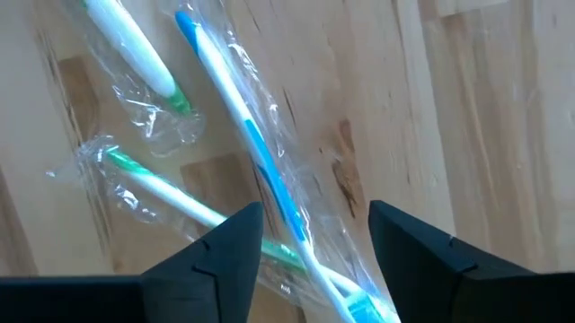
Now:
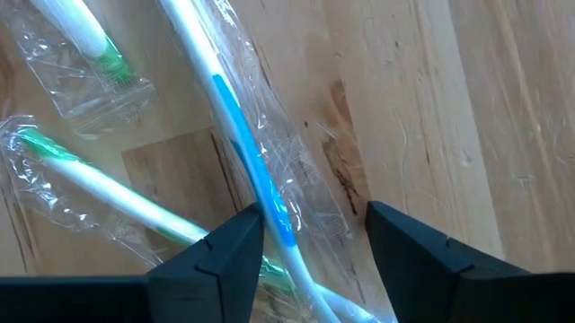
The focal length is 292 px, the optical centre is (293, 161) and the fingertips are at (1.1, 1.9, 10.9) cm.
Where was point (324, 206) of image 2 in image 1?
[328, 212]
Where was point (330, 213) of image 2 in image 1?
[333, 216]
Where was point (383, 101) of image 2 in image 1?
[377, 136]
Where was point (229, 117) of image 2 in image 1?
[257, 149]
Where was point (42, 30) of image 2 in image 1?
[130, 77]
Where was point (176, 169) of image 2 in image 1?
[221, 179]
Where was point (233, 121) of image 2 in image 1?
[259, 152]
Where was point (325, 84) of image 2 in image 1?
[335, 122]
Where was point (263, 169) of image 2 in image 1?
[282, 187]
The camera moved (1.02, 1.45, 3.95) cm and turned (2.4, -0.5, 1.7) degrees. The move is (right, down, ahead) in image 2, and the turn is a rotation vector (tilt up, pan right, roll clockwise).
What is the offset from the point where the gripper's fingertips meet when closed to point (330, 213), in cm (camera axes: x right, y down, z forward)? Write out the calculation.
Match in image 1: (333, 216)
Lens distortion: small
With the camera's turn undone = (333, 216) rotated by (-2.4, 0.5, -1.7) degrees = (338, 228)
Disparity in y = 228 − 213 = 15 px
Pixels from centre = 228 − 161 = 67 px
Depth = (focal length × move down − pixels from centre × move ahead) ÷ disparity = (292 × 1.45 − 67 × 3.95) ÷ 15 = (423.4 − 264.65) ÷ 15 = 158.75 ÷ 15 = 10.6 cm
Right of the camera = (x − centre x) × depth ÷ focal length = (330 − 293) × 10.6 ÷ 292 = 1.3 cm
Down from the camera = (y − centre y) × depth ÷ focal length = (213 − 161) × 10.6 ÷ 292 = 1.9 cm
From the fingertips = (right, down, depth) − fingertips = (1.3, 1.9, 10.6) − (1.1, 1.9, 10.9) = (0.2, 0.0, -0.3) cm
Between the fingers? yes
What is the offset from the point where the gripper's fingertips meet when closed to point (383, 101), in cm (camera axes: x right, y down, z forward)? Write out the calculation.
Match in image 1: (377, 136)
Lens distortion: small
With the camera's turn undone = (377, 136) rotated by (-2.4, 0.5, -1.7) degrees = (379, 146)
Disparity in y = 146 − 101 = 45 px
Pixels from centre = 146 − 161 = -15 px
Depth = (focal length × move down − pixels from centre × move ahead) ÷ disparity = (292 × 1.45 − (-15) × 3.95) ÷ 45 = (423.4 − (-59.25)) ÷ 45 = 482.65 ÷ 45 = 10.7 cm
Right of the camera = (x − centre x) × depth ÷ focal length = (383 − 293) × 10.7 ÷ 292 = 3.3 cm
Down from the camera = (y − centre y) × depth ÷ focal length = (101 − 161) × 10.7 ÷ 292 = -2.2 cm
From the fingertips = (right, down, depth) − fingertips = (3.3, -2.2, 10.7) − (1.1, 1.9, 10.9) = (2.2, -4.1, -0.2) cm
Between the fingers? no
